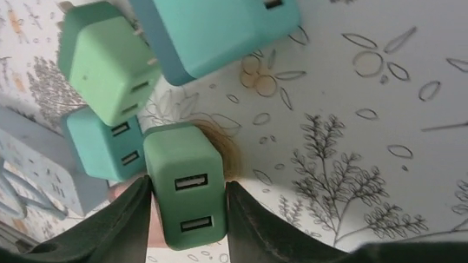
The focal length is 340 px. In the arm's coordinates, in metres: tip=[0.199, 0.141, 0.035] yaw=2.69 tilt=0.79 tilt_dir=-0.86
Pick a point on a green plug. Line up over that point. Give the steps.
Green plug: at (183, 200)
Going straight down, the gripper lands at: (187, 186)
Gap right in the picture: about 0.009 m
Gap up in the picture: about 0.004 m
Picture right, in the arm's axes = (cos(yaw), sin(yaw)) = (cos(2.69), sin(2.69)) = (-0.900, 0.436)
Picture up, in the arm's axes = (-sin(yaw), cos(yaw)) = (-0.436, -0.900)
Move = gap right * picture right + gap up * picture up = 0.009 * (-0.900, 0.436) + 0.004 * (-0.436, -0.900) = (-0.010, 0.000) m
Target = tip + move = (0.199, 0.141) + (-0.010, 0.000) = (0.189, 0.141) m
Distance to move = sqrt((-0.010)^2 + 0.000^2) = 0.010 m
Lined up already (within 0.02 m)? 0.010 < 0.02, so yes
